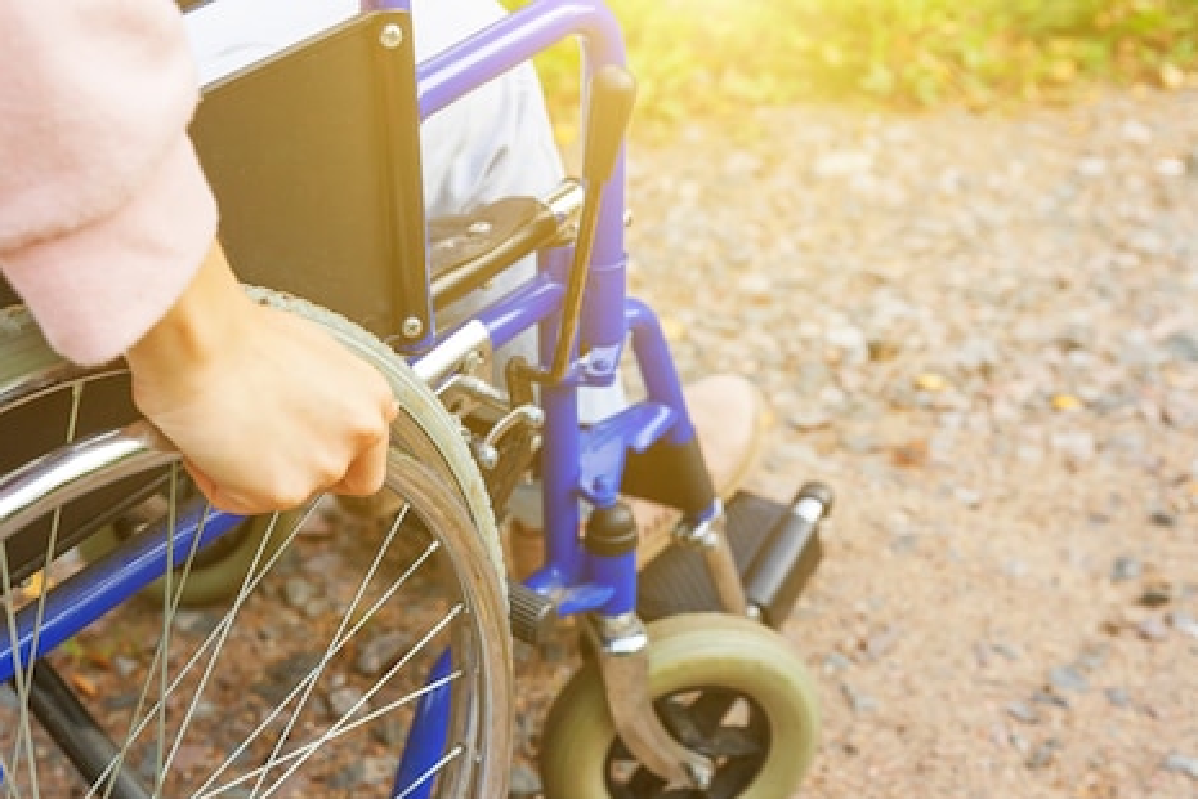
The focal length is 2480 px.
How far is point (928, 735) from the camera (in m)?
1.768
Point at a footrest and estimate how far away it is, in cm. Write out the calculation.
Location: (756, 555)
Edges: (640, 606), (830, 501)
Size in pixels = √((830 - 640)² + (606 - 501)²) = 217 px
Real size ≈ 15.6 cm
Depth = focal length · real size / size in pixels = 2480 · 15.6 / 217 = 178.3 cm
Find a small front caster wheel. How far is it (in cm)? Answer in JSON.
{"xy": [704, 715], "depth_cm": 163.8}
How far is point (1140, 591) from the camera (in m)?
1.913
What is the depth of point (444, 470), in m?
1.182
